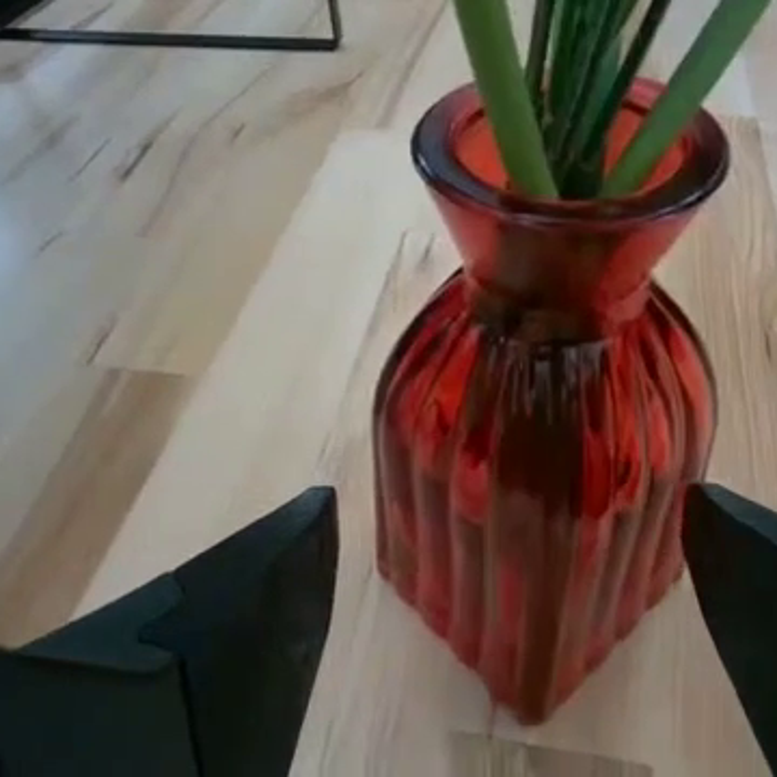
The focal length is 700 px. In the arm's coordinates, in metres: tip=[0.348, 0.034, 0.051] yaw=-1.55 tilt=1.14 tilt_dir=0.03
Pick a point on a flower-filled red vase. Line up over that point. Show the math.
Flower-filled red vase: pixel (540, 462)
Going straight down, the gripper lands at: (516, 554)
Gap right in the image ~ 0.003 m
Gap up in the image ~ 0.007 m
Image right, in the arm's axes = (cos(yaw), sin(yaw)) = (cos(-1.55), sin(-1.55)) = (0.021, -1.000)
Image up, in the arm's axes = (-sin(yaw), cos(yaw)) = (1.000, 0.021)
Move = gap right * image right + gap up * image up = 0.003 * (0.021, -1.000) + 0.007 * (1.000, 0.021) = (0.007, -0.003) m
Goal = tip + move = (0.348, 0.034) + (0.007, -0.003) = (0.355, 0.031) m
Distance to move = sqrt(0.007**2 + (-0.003)**2) = 0.008 m
Lined up already (within 0.02 m)? 0.008 < 0.02, so yes
